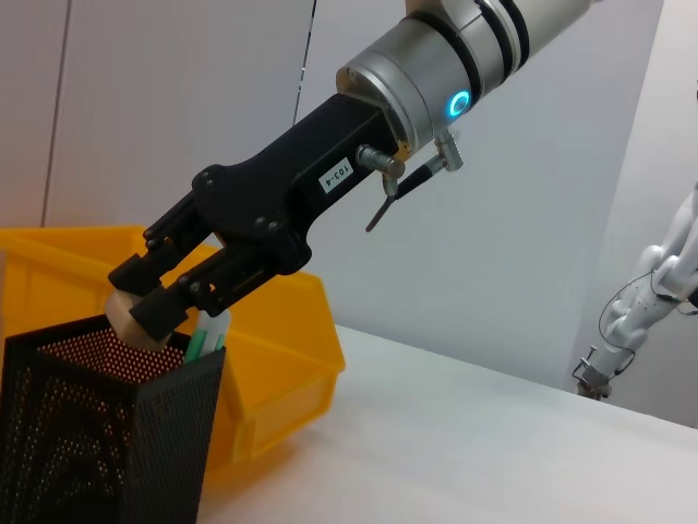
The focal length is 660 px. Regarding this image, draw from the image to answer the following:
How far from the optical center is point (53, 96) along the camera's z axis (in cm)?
48.7

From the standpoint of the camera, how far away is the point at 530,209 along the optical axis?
78.6 centimetres

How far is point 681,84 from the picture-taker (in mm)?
2249

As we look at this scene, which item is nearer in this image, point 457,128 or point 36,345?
point 36,345

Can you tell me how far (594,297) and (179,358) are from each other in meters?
2.284

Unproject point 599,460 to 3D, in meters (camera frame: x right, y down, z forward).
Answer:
(0.221, 0.168, 0.576)

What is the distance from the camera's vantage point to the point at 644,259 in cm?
207.8

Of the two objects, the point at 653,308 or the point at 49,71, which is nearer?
the point at 49,71

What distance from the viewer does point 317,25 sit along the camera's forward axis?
0.825m

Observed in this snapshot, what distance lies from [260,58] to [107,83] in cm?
24.2

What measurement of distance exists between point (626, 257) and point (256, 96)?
1949mm

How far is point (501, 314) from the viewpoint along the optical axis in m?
0.811

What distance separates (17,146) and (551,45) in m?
0.568

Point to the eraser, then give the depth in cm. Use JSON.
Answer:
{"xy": [128, 324], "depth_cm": 29.2}

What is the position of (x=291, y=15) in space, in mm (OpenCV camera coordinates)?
(-58, -291, 780)

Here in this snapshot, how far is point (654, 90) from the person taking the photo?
227.7 cm

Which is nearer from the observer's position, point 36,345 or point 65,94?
point 36,345

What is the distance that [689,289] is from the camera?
1.769 m
